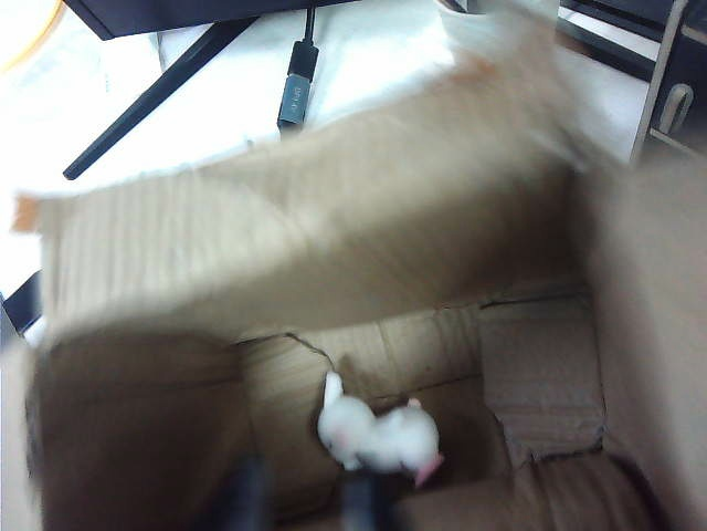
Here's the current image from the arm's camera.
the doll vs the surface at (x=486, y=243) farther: the doll
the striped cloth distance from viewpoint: not in frame
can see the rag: no
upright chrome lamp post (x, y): not visible
